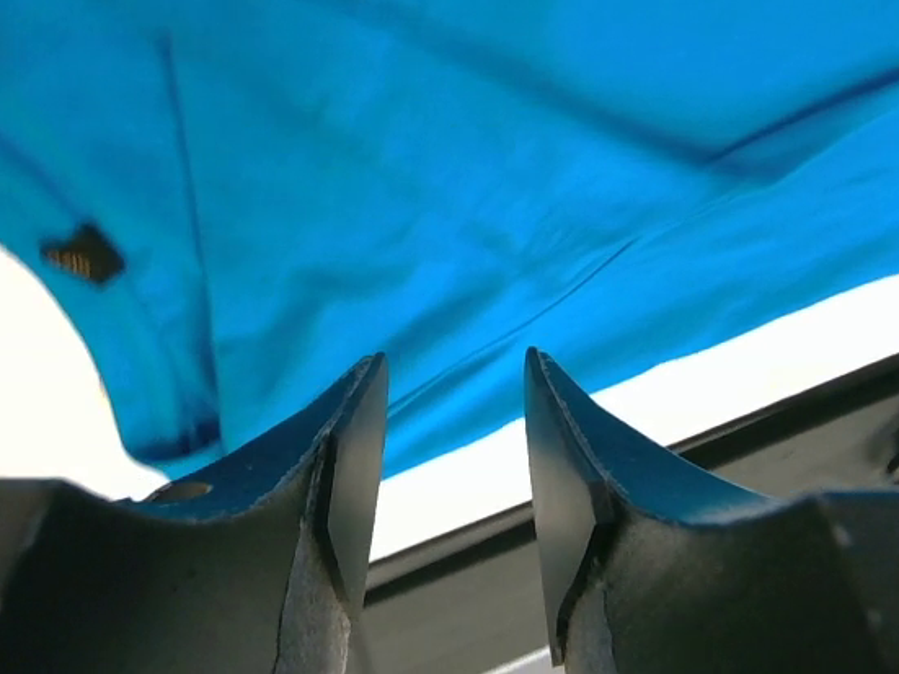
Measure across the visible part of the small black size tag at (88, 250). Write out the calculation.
Real span ≈ 1.5 cm
Edge pixels: (67, 272), (103, 236)
Span in pixels = √((103 - 67)² + (272 - 236)²) = 51 px
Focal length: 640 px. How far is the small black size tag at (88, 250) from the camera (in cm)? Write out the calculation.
Depth = focal length × real span / span in pixels = 640 × 1.5 / 51 = 18.8 cm
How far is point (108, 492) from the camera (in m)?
0.238
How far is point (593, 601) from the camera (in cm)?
7.2
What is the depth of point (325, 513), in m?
0.080
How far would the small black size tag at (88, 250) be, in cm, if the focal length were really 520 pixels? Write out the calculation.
Depth = focal length × real span / span in pixels = 520 × 1.5 / 51 = 15.3 cm
